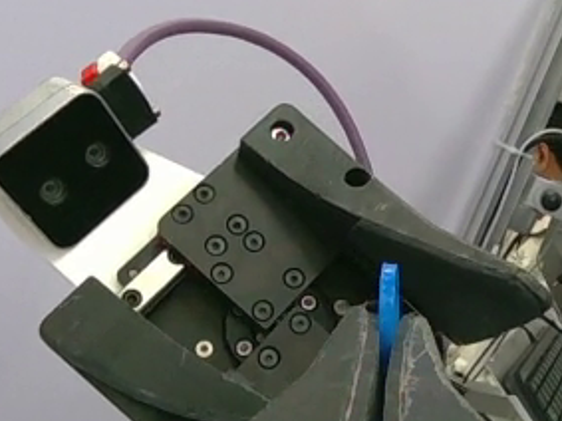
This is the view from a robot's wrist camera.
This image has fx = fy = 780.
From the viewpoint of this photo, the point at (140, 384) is 21.9 centimetres away.
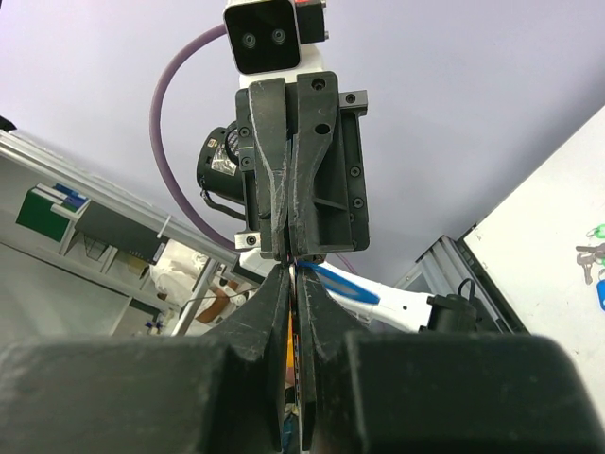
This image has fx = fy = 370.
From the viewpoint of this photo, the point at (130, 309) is 303.1 centimetres away.
